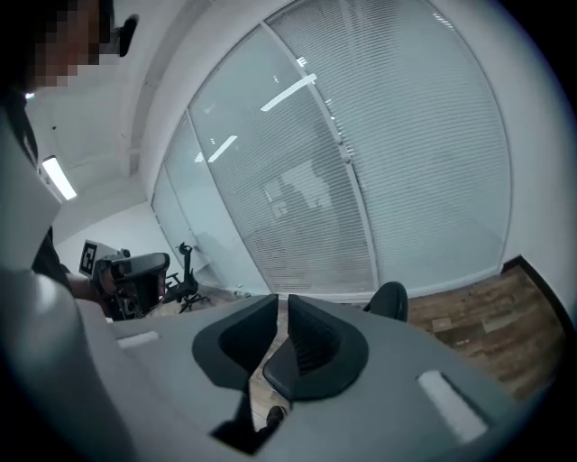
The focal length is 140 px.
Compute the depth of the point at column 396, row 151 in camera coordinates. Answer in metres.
0.57 meters
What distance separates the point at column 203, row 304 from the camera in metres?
2.47 meters
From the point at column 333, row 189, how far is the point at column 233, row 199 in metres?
0.94 meters
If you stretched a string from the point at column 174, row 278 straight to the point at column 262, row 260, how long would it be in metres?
2.29 meters
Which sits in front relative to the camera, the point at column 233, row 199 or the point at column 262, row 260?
The point at column 233, row 199
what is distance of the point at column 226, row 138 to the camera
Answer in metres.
1.00 meters
